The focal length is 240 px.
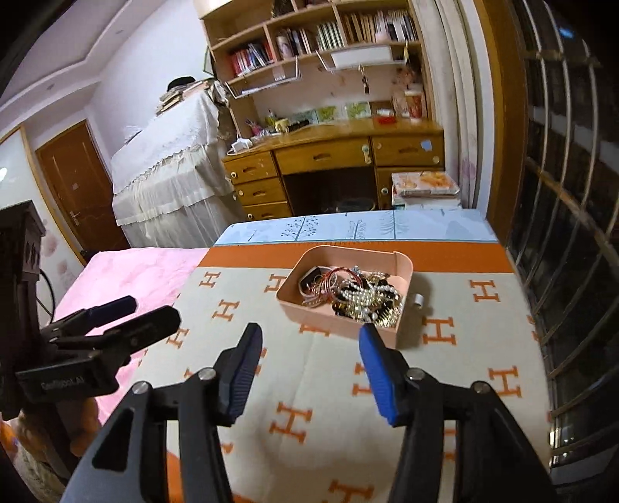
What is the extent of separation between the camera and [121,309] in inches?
6.89

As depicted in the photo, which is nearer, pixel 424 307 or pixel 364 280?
pixel 424 307

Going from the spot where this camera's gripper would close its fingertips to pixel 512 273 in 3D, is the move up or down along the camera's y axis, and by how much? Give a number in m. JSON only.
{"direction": "up", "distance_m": 0.025}

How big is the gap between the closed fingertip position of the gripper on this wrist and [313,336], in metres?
0.203

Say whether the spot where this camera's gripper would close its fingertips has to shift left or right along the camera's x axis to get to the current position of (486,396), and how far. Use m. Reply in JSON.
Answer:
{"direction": "right", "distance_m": 0.065}

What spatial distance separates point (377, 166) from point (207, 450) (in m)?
1.154

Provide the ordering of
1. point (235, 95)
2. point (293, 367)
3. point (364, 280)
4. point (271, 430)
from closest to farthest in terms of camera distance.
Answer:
point (271, 430) < point (293, 367) < point (364, 280) < point (235, 95)

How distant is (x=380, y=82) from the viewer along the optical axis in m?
1.080

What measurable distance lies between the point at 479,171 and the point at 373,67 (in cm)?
90.3

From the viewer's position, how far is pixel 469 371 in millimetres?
218

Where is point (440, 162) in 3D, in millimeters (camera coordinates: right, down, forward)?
(596, -477, 892)

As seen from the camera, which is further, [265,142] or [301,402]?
[265,142]

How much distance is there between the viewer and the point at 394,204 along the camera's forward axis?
84.8 cm

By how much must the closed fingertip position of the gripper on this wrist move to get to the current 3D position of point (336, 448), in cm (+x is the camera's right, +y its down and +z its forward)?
(2.7, 16.2, 7.2)

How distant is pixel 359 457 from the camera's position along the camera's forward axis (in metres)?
0.186

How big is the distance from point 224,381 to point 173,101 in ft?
6.185

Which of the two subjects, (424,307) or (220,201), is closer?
(424,307)

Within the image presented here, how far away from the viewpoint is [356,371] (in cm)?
26.8

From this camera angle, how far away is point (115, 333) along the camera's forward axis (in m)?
0.090

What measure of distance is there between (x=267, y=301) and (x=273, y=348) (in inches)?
3.69

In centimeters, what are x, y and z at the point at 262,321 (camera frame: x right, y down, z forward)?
(-7.6, 8.7, 36.4)

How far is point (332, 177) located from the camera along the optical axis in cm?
143.8

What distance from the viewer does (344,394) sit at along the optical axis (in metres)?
0.250

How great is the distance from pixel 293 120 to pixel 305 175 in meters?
0.463

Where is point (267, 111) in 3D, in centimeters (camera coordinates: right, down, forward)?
(-30.4, -111.1, 141.0)

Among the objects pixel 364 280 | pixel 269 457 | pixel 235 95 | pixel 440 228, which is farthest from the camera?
pixel 235 95

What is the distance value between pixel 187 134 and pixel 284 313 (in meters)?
1.438
